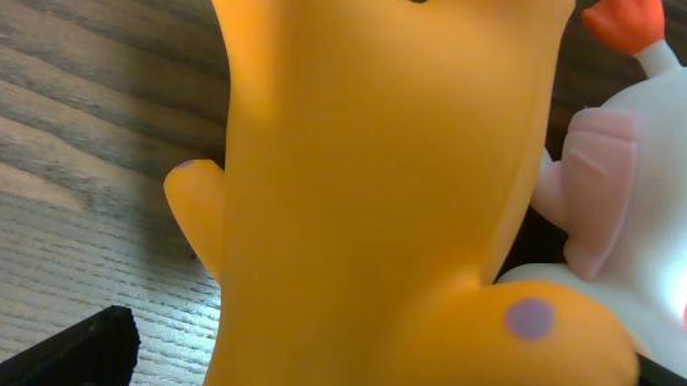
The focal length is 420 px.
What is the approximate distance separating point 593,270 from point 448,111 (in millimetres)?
55

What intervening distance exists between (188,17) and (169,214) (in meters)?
0.06

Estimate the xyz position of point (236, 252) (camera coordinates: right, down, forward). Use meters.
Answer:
(-0.022, 0.012, 0.083)

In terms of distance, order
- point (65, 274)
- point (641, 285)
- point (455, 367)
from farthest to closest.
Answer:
point (65, 274), point (641, 285), point (455, 367)

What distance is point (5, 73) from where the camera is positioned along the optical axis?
10.9cm

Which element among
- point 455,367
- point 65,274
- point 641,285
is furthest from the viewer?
point 65,274

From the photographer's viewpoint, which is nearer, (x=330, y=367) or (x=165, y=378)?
(x=330, y=367)

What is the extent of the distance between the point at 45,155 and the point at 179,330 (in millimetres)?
66

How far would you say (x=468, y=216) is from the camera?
70 mm

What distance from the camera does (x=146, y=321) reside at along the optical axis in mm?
128

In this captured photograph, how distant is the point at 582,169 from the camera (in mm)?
93

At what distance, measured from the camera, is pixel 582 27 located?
12.2cm

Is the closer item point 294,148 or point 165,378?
point 294,148

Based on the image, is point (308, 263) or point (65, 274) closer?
point (308, 263)

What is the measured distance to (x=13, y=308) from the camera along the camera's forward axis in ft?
0.40

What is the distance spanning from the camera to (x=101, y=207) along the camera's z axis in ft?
0.39

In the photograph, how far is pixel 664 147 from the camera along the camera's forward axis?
0.08m

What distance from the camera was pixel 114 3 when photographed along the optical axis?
10.9cm

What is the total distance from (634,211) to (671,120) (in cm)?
1.9

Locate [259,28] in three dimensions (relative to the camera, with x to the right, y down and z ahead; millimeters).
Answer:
(-15, -29, 73)

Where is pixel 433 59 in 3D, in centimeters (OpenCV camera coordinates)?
(1.5, -2.2, 7.0)

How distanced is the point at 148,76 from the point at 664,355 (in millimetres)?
139

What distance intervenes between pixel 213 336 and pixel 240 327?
5.7 centimetres
